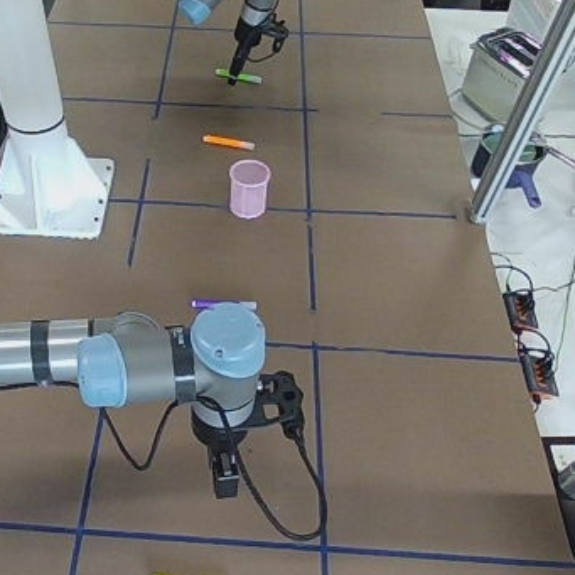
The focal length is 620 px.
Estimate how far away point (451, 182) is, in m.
1.523
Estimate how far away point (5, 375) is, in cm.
74.3
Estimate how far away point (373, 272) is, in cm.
135.7
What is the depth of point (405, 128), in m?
1.641
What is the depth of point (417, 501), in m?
1.057
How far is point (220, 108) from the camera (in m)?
1.707
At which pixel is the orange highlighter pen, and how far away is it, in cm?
(209, 139), 161.2 cm
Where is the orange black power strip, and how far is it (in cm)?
(538, 366), 129.4 cm
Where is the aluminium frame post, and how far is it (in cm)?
(547, 71), 113.0 cm
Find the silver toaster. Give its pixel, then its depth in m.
(499, 61), 1.770 m
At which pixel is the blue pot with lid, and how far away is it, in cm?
(533, 152), 163.4 cm
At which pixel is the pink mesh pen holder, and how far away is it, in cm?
(248, 191), 141.7 cm
